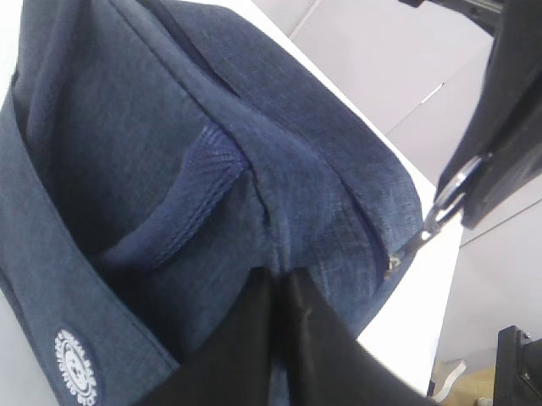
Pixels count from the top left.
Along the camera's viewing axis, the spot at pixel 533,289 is 1214 mm out.
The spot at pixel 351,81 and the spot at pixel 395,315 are 859 mm apart.
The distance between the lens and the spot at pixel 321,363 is 73 mm.
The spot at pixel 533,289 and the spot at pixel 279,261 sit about 1356 mm from each other.
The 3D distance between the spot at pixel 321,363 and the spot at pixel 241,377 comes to 14 mm.
